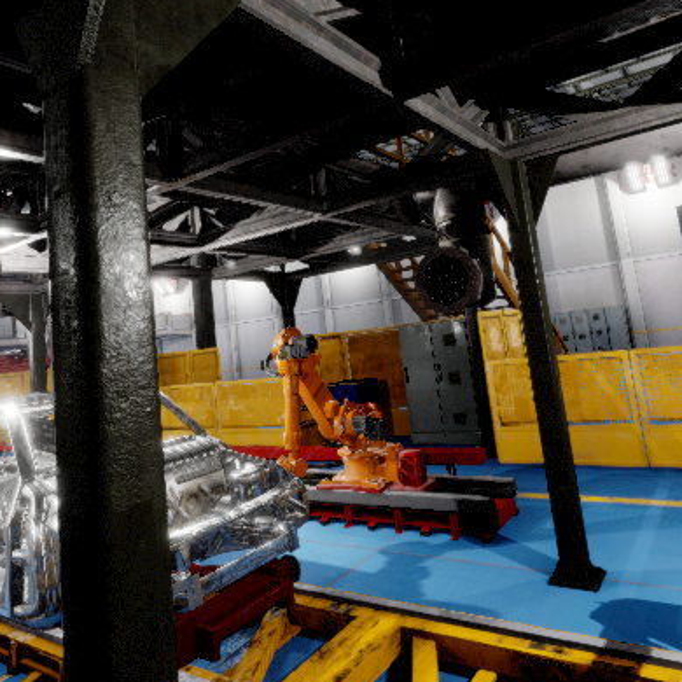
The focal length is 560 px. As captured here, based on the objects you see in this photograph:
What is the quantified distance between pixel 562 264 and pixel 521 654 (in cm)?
2410

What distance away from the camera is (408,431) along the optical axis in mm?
11815

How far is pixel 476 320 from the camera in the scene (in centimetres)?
908

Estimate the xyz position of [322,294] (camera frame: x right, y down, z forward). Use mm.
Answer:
(-1029, -2904, 32736)

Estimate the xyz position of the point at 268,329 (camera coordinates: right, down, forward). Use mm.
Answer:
(-4530, -951, 35682)

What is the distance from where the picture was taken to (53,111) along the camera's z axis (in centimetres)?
143

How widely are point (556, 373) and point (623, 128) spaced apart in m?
2.02

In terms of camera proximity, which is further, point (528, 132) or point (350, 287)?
point (350, 287)

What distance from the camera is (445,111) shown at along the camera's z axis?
146 inches

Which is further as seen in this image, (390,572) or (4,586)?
(390,572)

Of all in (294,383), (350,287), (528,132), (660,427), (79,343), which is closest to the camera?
(79,343)

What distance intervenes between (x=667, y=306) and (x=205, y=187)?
23487mm

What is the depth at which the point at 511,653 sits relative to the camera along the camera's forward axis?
136 inches

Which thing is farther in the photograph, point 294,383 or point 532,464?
point 532,464

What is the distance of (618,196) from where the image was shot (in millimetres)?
23262

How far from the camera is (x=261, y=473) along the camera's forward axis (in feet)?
15.8

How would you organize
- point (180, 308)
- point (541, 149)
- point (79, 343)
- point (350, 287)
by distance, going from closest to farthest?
point (79, 343) < point (541, 149) < point (350, 287) < point (180, 308)

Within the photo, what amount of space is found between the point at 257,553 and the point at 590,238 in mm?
24115

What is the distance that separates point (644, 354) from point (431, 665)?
18.1 feet

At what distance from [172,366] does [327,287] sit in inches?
768

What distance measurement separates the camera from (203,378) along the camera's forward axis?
47.5ft

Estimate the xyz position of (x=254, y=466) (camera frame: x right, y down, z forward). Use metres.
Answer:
(-0.73, 1.02, 4.99)

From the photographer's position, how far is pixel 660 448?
292 inches
